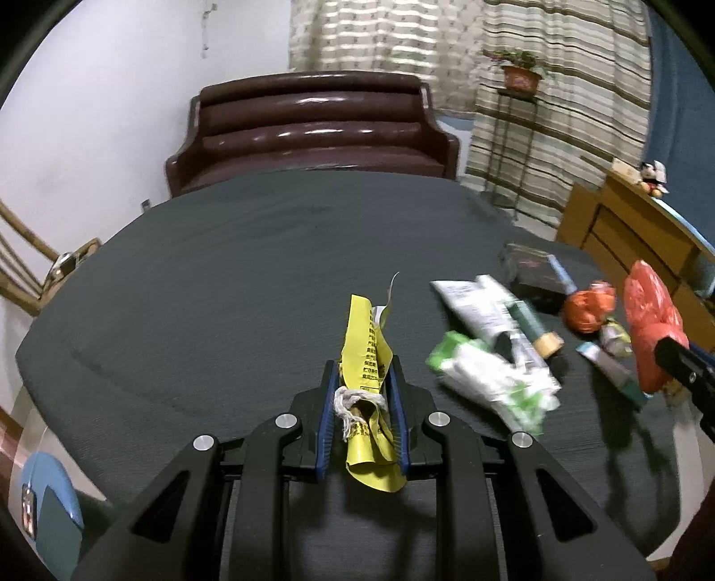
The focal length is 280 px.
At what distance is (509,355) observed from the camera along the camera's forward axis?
17.8 centimetres

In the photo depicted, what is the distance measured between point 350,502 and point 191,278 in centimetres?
25.8

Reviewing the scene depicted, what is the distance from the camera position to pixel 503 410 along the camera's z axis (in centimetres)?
14.6

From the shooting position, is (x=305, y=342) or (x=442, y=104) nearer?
(x=305, y=342)

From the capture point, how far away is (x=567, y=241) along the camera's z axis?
4.428 ft

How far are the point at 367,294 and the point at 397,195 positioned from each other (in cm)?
28.0

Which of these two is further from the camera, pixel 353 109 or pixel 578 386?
pixel 353 109

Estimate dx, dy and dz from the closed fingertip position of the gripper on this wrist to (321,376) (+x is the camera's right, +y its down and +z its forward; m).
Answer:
(-0.028, 0.016, 0.049)

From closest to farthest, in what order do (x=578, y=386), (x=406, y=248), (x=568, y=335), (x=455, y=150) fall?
(x=578, y=386) < (x=568, y=335) < (x=406, y=248) < (x=455, y=150)

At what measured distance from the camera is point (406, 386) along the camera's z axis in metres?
0.095

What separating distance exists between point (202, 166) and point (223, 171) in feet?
0.894

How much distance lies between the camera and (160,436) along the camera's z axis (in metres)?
0.130

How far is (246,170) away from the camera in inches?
56.53

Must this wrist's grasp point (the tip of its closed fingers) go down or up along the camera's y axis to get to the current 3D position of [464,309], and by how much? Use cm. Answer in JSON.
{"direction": "up", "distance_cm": 2.8}

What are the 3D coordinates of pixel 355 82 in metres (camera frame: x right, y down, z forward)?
(-0.054, -1.611, 1.568)

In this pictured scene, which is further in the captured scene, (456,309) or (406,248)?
(406,248)

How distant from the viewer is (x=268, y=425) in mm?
72

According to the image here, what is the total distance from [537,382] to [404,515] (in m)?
0.127

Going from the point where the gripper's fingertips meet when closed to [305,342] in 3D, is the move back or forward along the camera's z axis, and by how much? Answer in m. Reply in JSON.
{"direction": "forward", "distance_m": 0.070}

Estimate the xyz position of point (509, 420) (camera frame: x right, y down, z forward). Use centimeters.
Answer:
(9.2, 7.6, 14.3)

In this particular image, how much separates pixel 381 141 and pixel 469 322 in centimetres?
194.7

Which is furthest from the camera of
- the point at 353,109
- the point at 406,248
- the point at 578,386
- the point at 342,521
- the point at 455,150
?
the point at 353,109

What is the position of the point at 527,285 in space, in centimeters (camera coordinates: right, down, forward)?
(15.4, -1.3, 22.4)

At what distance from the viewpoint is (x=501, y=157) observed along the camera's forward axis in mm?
1663

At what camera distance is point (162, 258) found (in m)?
0.286

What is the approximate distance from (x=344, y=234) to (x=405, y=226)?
0.082 metres

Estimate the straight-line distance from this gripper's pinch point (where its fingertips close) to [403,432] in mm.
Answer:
59
